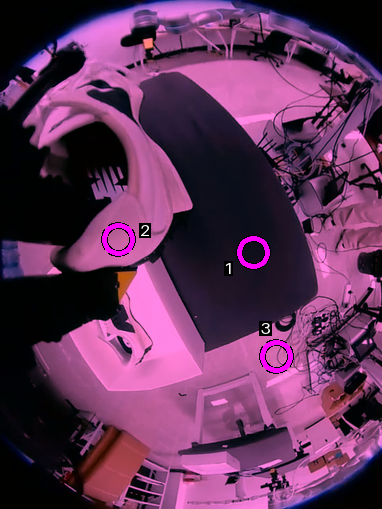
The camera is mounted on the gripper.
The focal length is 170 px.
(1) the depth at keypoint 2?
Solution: 7.8 centimeters
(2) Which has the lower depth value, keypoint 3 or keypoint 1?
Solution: keypoint 1
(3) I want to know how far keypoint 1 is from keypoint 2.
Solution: 39.6 centimeters
